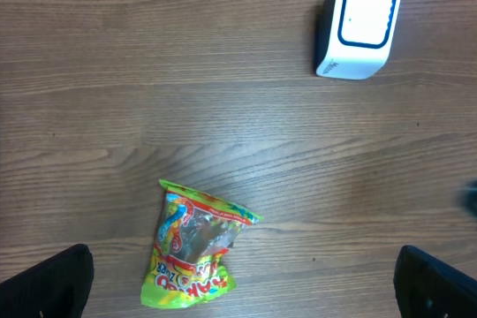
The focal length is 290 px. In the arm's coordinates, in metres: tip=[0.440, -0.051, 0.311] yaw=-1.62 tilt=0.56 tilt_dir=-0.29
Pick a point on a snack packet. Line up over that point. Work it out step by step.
Snack packet: pixel (204, 221)
Spot straight below the gripper: (206, 202)
Error right in the picture ≈ -0.003 m
Error up in the picture ≈ -0.022 m
Picture right, in the arm's axes = (cos(yaw), sin(yaw)) = (cos(-1.62), sin(-1.62)) = (-0.049, -0.999)
Picture up, in the arm's axes = (-sin(yaw), cos(yaw)) = (0.999, -0.049)
Move = error right * picture right + error up * picture up = -0.003 * (-0.049, -0.999) + (-0.022) * (0.999, -0.049) = (-0.022, 0.004) m
Target = tip + move = (0.440, -0.051) + (-0.022, 0.004) = (0.418, -0.047) m
Distance to move = sqrt((-0.022)^2 + 0.004^2) = 0.022 m
Lined up already (within 0.02 m)? 0.022 >= 0.02, so no
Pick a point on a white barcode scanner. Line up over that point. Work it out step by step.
White barcode scanner: pixel (357, 21)
Spot straight below the gripper: (206, 202)
Error right in the picture ≈ 0.191 m
Error up in the picture ≈ 0.240 m
Picture right, in the arm's axes = (cos(yaw), sin(yaw)) = (cos(-1.62), sin(-1.62)) = (-0.049, -0.999)
Picture up, in the arm's axes = (-sin(yaw), cos(yaw)) = (0.999, -0.049)
Move = error right * picture right + error up * picture up = 0.191 * (-0.049, -0.999) + 0.240 * (0.999, -0.049) = (0.230, -0.203) m
Target = tip + move = (0.440, -0.051) + (0.230, -0.203) = (0.670, -0.254) m
Distance to move = sqrt(0.230^2 + (-0.203)^2) = 0.307 m
Lined up already (within 0.02 m)? 0.307 >= 0.02, so no
